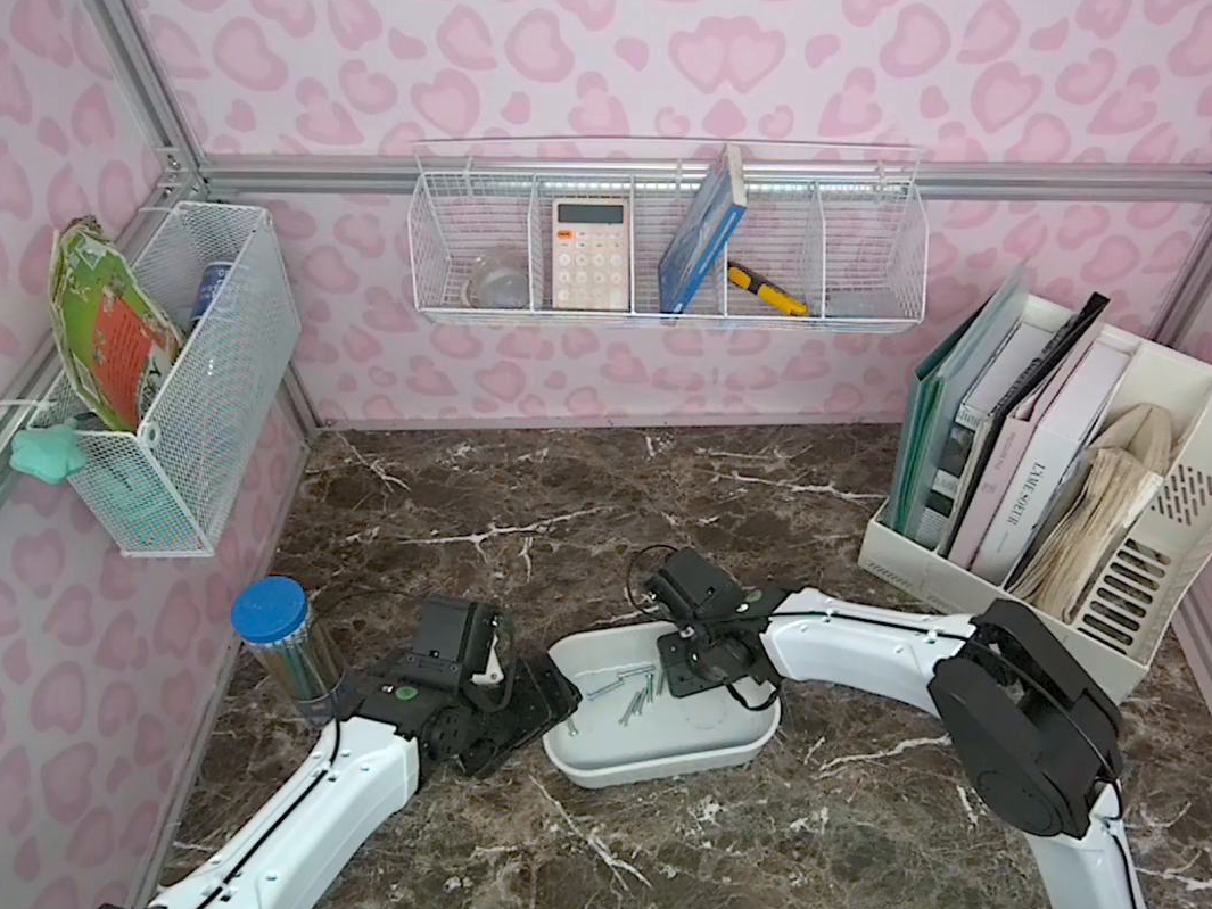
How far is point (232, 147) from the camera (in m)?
0.957
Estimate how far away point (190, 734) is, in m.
0.985
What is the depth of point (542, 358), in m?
1.192
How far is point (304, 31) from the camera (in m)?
0.865
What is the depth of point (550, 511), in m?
1.139
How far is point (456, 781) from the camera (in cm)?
90.5
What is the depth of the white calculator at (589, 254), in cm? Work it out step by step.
Edges: (589, 197), (589, 310)
Physical span ≈ 12.7 cm
Span in the image = 310 − 197 = 113 px
Focal length ≈ 850 px
Distance from the camera = focal length × physical span ÷ span in the image = 850 × 12.7 ÷ 113 = 95.5 cm
